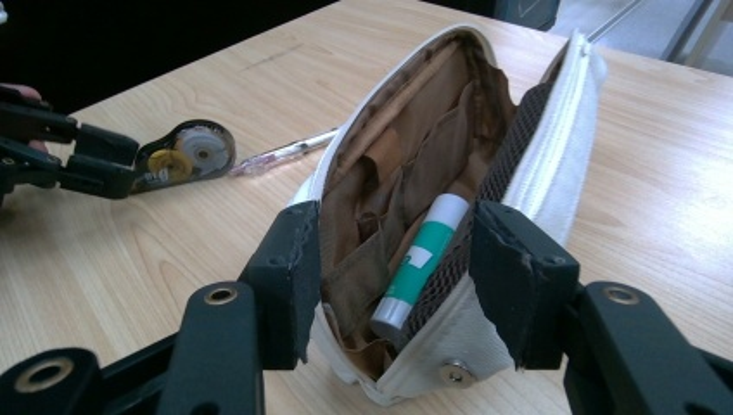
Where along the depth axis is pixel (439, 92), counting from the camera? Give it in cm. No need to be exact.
22 cm.
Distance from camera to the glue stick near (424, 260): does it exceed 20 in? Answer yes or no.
No.
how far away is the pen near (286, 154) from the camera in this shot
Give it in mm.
309 mm.
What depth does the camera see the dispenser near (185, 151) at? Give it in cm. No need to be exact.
28 cm.
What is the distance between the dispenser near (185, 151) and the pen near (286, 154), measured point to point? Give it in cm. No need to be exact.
8 cm.
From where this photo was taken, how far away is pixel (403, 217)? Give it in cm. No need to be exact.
22 cm.
